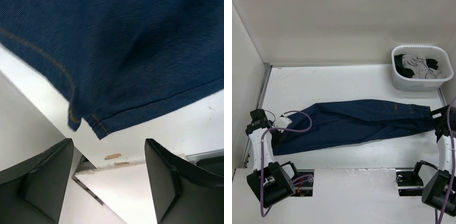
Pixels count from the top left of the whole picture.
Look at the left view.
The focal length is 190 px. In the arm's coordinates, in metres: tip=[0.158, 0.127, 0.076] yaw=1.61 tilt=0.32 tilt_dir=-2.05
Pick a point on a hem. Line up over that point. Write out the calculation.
Hem: at (103, 126)
Spot straight below the gripper: (127, 96)
Offset right in the picture ≈ -0.027 m
Offset up in the picture ≈ -0.047 m
Picture right, in the arm's axes = (cos(yaw), sin(yaw)) = (cos(1.61), sin(1.61)) = (-0.039, 0.999)
Picture up, in the arm's axes = (-sin(yaw), cos(yaw)) = (-0.999, -0.039)
Move = offset right · picture right + offset up · picture up = -0.027 · (-0.039, 0.999) + (-0.047) · (-0.999, -0.039) = (0.048, -0.025) m
Target = tip + move = (0.158, 0.127) + (0.048, -0.025) = (0.206, 0.102) m
Length of the move = √(0.048² + (-0.025)²) = 0.054 m
Lined up before the move (within 0.02 m)? 0.054 ≥ 0.02, so no
